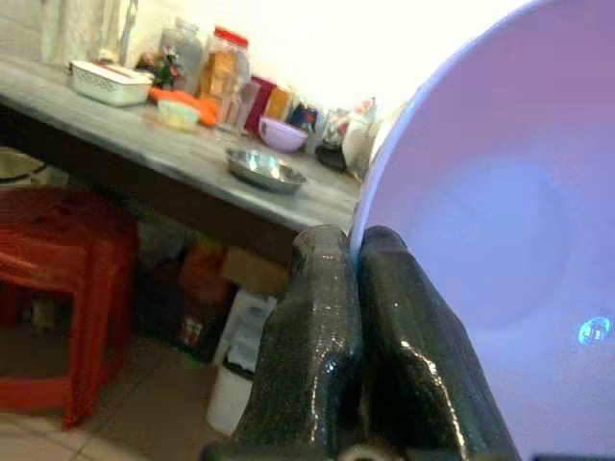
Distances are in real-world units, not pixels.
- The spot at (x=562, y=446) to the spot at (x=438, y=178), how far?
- My estimate is 4.0 in.
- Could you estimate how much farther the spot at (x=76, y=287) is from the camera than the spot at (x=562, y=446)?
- Roughly 26.8 in farther from the camera.
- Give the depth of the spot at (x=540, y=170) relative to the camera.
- Around 4.9 in.
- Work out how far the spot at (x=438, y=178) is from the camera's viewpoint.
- Estimated at 4.6 in.
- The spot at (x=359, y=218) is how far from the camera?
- That's 3.4 in.
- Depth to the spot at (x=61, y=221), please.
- It's about 32.7 in away.
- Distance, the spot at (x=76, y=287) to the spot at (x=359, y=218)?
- They're about 35.1 in apart.
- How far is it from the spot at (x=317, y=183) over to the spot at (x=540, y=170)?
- ~29.5 in
